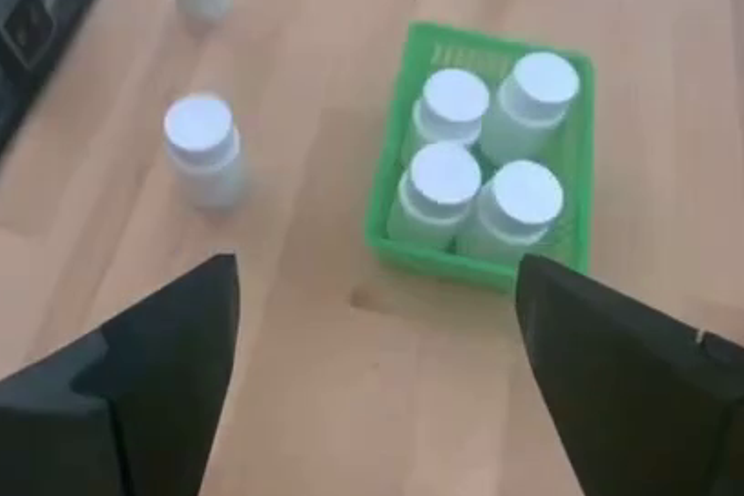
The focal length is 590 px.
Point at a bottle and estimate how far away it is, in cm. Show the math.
Pixel: (440, 183)
Opposite edges: (413, 244), (458, 144)
Size in the image = sqrt((458 - 413)^2 + (244 - 144)^2) = 110 px
Physical size: about 5.7 cm
Depth = focal length * physical size / size in the image = 590 * 5.7 / 110 = 30.6 cm
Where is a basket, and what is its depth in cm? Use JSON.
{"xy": [440, 46], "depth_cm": 37.1}
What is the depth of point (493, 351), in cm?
33.3
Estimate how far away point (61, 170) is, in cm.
37.7
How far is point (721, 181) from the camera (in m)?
0.386
